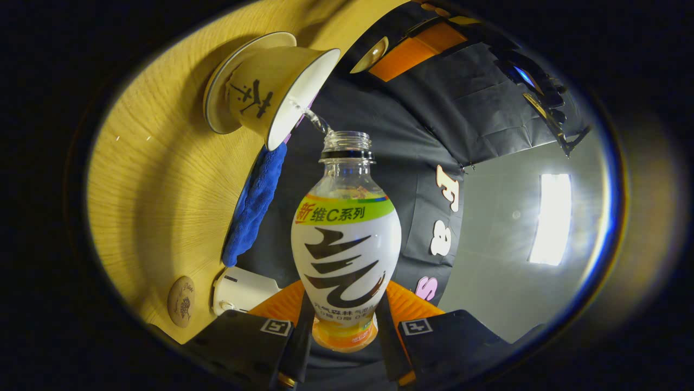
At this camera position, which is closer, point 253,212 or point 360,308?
point 360,308

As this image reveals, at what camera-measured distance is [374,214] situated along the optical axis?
0.078 metres

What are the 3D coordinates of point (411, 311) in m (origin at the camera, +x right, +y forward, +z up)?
(0.038, 0.079, -0.075)

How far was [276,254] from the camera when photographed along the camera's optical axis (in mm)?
651

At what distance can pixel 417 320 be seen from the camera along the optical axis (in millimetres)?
64

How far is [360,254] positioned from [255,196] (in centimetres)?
33.2

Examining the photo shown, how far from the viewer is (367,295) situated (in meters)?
0.082

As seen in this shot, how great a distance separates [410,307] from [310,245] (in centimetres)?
7.5

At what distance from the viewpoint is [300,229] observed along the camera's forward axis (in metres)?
0.080

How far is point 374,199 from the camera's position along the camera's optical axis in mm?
82

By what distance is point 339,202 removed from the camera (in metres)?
0.078

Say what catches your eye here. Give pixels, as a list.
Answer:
- teacup [270, 93]
- coaster [180, 301]

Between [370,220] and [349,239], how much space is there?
0.013 meters

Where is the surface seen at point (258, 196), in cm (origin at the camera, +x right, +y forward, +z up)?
(-19.1, 34.1, 0.8)

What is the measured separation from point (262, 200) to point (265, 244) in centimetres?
38.8

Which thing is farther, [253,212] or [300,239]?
[253,212]

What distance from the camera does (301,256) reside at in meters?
0.082

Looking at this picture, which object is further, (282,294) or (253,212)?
(253,212)
